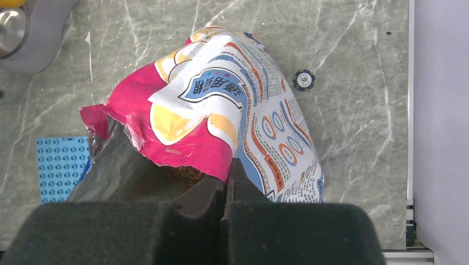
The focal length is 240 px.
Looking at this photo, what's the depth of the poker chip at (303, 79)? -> Approx. 44.5 cm.
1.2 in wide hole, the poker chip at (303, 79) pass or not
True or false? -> False.
